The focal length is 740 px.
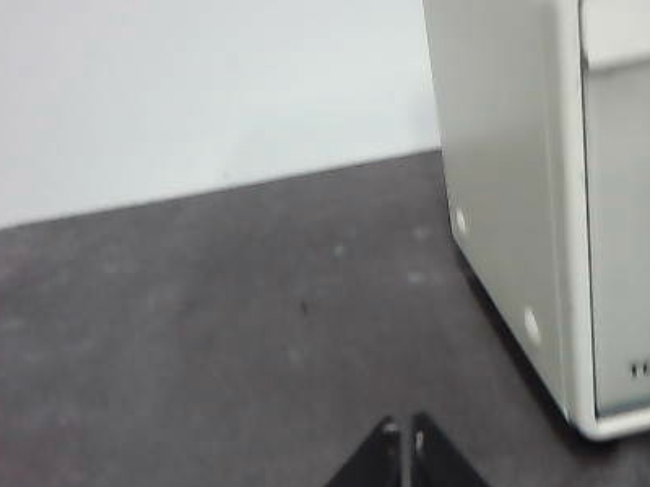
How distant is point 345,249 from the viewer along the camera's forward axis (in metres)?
0.555

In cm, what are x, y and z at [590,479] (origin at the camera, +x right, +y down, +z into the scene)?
(11.0, 9.9, 29.6)

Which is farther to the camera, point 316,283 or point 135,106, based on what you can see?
point 135,106

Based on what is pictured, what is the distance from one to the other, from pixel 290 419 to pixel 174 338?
0.429 feet

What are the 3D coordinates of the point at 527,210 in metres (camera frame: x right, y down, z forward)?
(0.079, -0.013, 0.281)

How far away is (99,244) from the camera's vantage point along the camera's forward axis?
2.149 feet

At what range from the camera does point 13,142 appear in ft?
2.327

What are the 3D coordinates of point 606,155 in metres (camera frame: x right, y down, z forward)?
(0.091, -0.029, 0.233)

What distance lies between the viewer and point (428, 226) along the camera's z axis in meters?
0.563

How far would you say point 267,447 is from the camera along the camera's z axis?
0.361 meters

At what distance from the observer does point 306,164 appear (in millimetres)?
730

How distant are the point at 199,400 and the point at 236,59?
1.222 feet

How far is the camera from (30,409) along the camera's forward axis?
1.432 ft

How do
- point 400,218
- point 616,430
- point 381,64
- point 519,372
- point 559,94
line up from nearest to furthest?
1. point 559,94
2. point 616,430
3. point 519,372
4. point 400,218
5. point 381,64

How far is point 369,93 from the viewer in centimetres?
70.2

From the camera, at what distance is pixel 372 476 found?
94mm

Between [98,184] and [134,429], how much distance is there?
0.383 m

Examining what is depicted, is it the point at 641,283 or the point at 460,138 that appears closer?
the point at 641,283

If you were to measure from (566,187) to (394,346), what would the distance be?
0.664 feet

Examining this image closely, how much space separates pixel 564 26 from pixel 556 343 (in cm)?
12.2

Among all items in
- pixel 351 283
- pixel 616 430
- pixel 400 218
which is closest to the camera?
pixel 616 430

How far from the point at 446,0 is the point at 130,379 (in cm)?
27.5

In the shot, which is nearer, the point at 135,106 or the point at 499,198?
the point at 499,198
